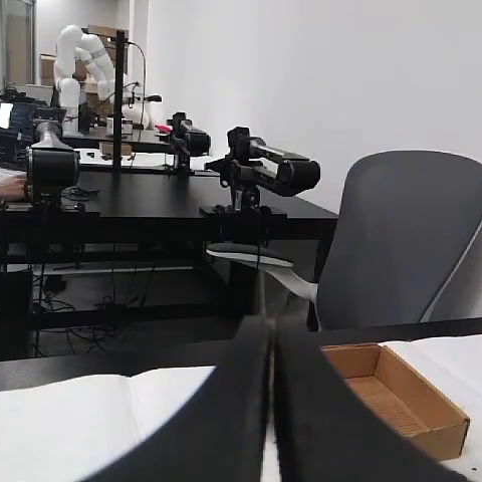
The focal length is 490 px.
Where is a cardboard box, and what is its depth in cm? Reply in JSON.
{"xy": [385, 382], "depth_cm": 58.7}
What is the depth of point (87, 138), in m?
2.87
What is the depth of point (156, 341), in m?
2.05
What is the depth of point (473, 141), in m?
1.10
